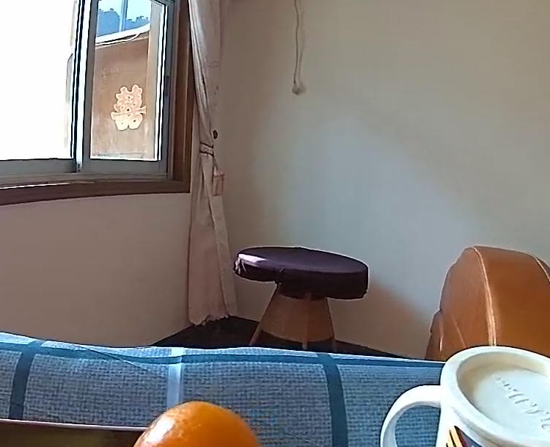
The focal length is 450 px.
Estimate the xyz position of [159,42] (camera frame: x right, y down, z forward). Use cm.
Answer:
(-52.9, -95.5, 213.3)

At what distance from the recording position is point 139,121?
82.79 inches

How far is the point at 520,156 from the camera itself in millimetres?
2035

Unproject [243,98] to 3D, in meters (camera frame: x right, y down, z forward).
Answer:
(-0.152, -0.720, 2.519)

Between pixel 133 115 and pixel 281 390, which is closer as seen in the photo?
pixel 281 390

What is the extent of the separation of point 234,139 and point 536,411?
2.455 meters

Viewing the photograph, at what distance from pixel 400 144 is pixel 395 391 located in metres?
2.124

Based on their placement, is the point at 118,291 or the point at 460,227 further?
the point at 460,227

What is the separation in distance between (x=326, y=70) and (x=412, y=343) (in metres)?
1.514

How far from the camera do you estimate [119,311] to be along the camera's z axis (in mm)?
1874

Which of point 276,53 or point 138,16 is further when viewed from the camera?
point 276,53

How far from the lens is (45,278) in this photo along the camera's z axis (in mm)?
1483

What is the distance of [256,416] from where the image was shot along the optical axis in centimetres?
25.7

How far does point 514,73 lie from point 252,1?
4.796ft

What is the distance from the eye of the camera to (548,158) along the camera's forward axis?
1.981 m

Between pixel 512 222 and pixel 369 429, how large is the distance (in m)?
2.149

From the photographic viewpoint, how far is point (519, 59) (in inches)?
78.36

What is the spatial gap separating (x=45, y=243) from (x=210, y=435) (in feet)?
5.219

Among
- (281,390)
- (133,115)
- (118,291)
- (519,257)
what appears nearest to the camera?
(281,390)

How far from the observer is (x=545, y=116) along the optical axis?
6.455 ft

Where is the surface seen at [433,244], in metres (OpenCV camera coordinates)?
(0.812, 0.067, 2.232)

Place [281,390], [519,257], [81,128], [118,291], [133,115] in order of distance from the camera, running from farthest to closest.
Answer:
[133,115] → [118,291] → [81,128] → [519,257] → [281,390]

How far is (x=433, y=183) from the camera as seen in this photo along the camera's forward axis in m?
2.214
